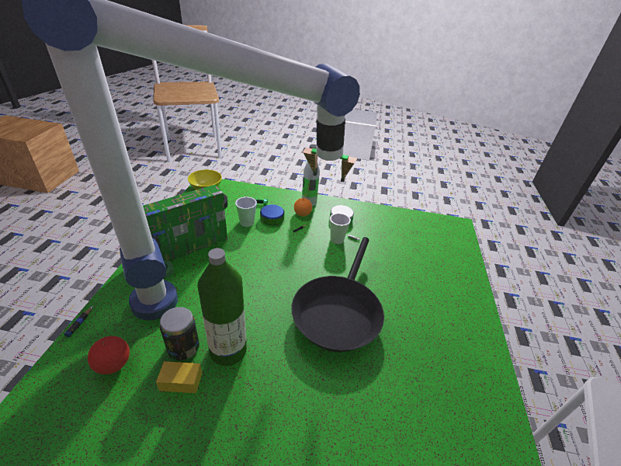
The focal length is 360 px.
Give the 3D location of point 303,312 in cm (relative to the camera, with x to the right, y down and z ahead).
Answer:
(-1.8, 21.3, 97.1)

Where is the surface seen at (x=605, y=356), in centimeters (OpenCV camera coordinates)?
(135.2, 56.7, 166.1)

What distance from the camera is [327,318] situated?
0.963 meters

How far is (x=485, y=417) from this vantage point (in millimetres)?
790

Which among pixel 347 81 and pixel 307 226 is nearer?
pixel 347 81

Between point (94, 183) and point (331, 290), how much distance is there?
214.2cm

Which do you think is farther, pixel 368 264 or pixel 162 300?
pixel 368 264

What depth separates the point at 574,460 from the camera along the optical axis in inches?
51.34

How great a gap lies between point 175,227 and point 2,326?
1152mm

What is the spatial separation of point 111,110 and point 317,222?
777 millimetres

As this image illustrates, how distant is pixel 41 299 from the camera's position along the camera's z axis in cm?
168.2

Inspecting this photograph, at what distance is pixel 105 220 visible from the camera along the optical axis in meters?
2.162

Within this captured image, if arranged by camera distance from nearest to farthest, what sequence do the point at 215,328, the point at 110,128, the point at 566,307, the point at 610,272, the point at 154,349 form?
the point at 110,128
the point at 215,328
the point at 154,349
the point at 566,307
the point at 610,272

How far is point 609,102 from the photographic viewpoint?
7.031ft

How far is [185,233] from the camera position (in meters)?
1.068

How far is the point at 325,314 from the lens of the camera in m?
0.970

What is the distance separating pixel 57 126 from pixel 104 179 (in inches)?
83.23
